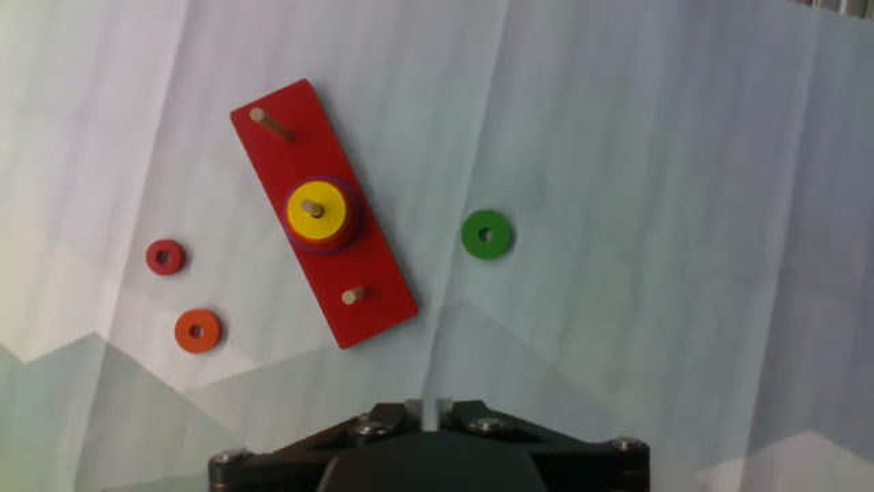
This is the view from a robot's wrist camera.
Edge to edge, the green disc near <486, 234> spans 3 cm.
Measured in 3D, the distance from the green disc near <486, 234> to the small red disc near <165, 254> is 22 cm.
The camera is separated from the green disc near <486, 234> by 42 cm.
